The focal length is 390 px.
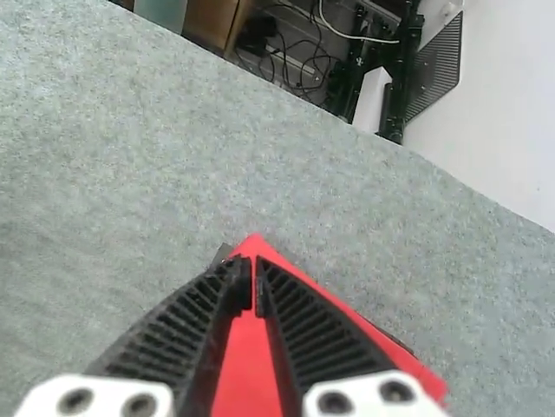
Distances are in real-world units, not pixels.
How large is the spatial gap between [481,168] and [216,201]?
61.3 centimetres

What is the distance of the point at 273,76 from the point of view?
1300mm

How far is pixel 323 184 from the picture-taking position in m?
0.38

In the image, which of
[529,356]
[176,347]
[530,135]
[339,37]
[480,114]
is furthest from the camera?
[339,37]

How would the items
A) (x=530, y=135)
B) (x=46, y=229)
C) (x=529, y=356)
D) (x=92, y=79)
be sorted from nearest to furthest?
(x=46, y=229)
(x=92, y=79)
(x=529, y=356)
(x=530, y=135)

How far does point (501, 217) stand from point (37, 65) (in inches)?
18.64

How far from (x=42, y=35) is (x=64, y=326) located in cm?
24.5

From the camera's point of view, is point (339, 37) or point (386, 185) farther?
point (339, 37)

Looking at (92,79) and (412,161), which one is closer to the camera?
(92,79)

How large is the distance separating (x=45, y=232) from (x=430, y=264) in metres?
0.34

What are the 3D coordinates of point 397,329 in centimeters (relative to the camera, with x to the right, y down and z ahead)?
(11.1, 11.1, 35.4)

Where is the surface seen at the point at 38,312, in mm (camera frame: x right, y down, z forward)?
(-163, 74, 275)

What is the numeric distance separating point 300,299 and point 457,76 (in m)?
1.00

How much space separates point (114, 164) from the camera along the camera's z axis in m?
0.32

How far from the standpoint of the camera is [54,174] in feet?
1.01

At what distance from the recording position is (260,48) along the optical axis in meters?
1.32

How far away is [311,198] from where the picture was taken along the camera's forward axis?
36.8 centimetres

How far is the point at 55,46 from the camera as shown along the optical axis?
13.41 inches

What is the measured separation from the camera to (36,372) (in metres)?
0.26

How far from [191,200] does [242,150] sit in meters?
0.07

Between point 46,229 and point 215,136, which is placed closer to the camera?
point 46,229

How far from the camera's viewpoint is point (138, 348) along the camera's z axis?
8.8 centimetres

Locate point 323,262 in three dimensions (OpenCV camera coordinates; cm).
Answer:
(4.5, 5.1, 35.1)
